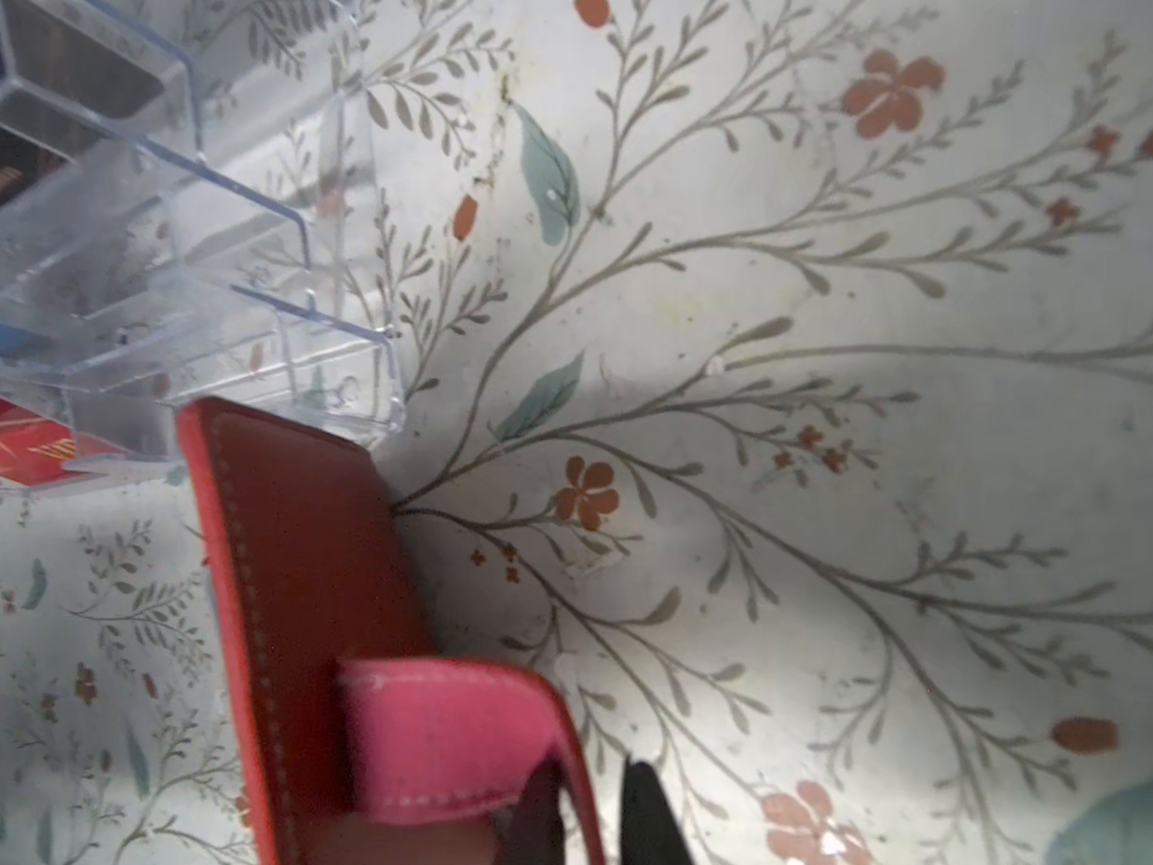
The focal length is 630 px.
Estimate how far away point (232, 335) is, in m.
0.20
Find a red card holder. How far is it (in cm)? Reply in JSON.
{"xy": [394, 739], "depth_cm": 9.7}
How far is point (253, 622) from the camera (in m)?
0.09
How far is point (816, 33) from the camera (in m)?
0.11
